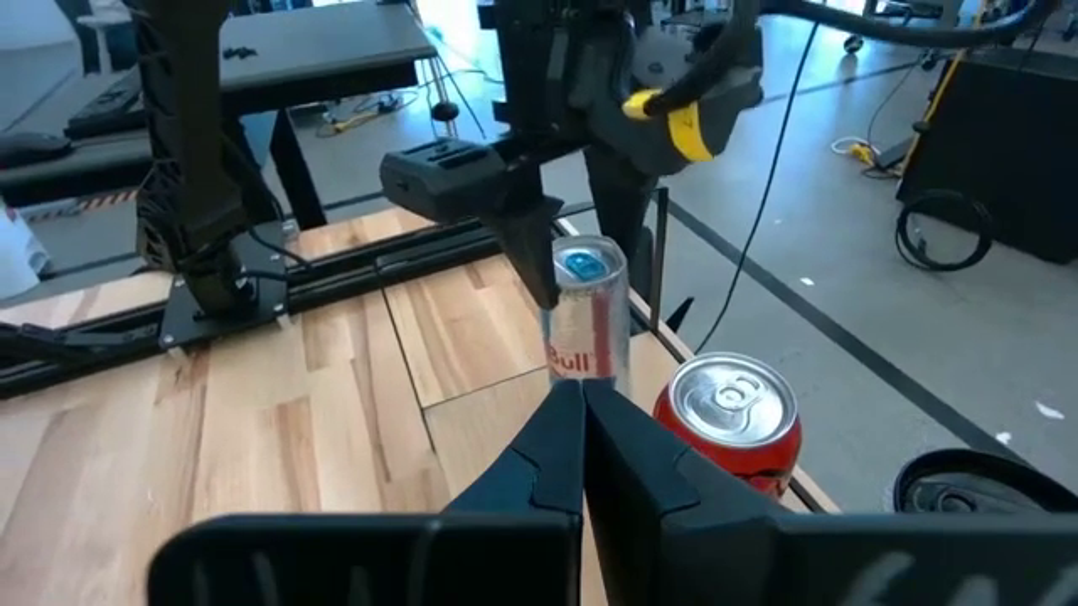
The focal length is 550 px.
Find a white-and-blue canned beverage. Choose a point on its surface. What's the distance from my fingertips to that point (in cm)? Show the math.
Where the fingertips would meet: pixel (587, 398), depth ≈ 10.9 cm
White-and-blue canned beverage: pixel (585, 325), depth ≈ 30.4 cm
Forward = object depth − fingertip depth = 30.4 − 10.9 = 19.5 cm
Right of the fingertips ≈ 1.8 cm
Down from the fingertips ≈ -0.7 cm
Total distance = √(forward² + right² + down²) = √(19.5² + 1.8² + (-0.7)²) = 19.6 cm
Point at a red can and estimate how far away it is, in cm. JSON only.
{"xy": [728, 404], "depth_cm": 23.8}
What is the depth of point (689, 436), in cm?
23.0
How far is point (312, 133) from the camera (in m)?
3.501
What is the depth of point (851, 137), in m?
2.766
